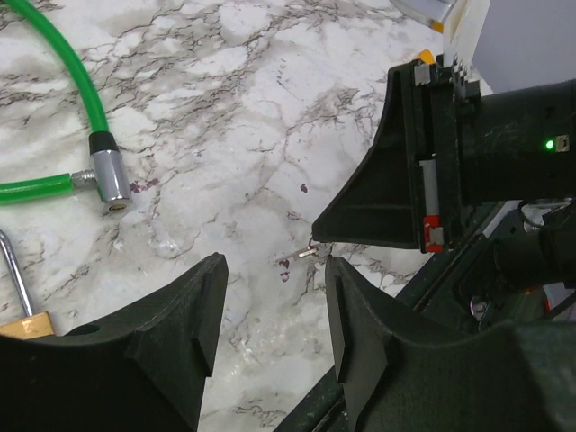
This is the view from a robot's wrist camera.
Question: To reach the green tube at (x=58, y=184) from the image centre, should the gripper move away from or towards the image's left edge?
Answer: towards

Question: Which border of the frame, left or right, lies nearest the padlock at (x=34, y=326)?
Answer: left

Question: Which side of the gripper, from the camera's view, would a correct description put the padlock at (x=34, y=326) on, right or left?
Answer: left

